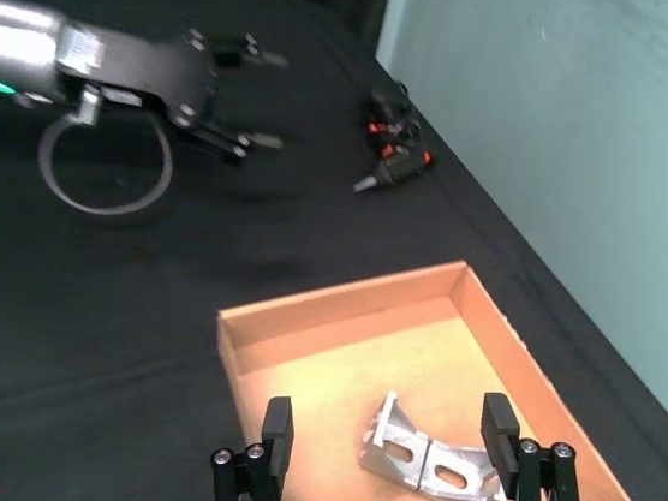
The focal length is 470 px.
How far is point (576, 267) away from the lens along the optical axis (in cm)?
74.1

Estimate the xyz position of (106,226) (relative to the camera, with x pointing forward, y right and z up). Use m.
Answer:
(0.374, -0.177, 0.019)

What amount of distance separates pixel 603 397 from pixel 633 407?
0.026 metres

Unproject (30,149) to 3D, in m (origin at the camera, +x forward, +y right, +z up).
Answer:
(0.407, -0.257, 0.086)

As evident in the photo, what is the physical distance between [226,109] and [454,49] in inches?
23.42

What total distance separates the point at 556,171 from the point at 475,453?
58.1 centimetres

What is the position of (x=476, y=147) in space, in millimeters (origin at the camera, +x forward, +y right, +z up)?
(907, 277, 201)

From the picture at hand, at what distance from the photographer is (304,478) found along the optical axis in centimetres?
28.5

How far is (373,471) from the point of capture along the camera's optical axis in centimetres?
29.5

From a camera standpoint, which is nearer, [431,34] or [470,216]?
[470,216]

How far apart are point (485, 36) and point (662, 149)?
15.29 inches

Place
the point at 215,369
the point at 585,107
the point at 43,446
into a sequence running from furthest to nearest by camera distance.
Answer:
the point at 585,107
the point at 215,369
the point at 43,446

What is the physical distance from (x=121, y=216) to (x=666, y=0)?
0.672 m

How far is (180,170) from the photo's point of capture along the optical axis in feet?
1.422

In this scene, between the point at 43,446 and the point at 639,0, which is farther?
the point at 639,0

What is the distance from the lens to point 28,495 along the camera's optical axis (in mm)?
251

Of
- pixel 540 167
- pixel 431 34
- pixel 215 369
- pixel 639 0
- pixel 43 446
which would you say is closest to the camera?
pixel 43 446

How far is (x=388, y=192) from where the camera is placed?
1.590ft

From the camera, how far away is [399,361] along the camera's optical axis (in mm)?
355

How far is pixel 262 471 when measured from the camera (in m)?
0.131

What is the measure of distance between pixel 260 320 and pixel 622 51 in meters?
0.621

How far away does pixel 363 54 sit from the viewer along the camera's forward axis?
2.217 feet

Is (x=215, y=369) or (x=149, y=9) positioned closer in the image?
(x=215, y=369)
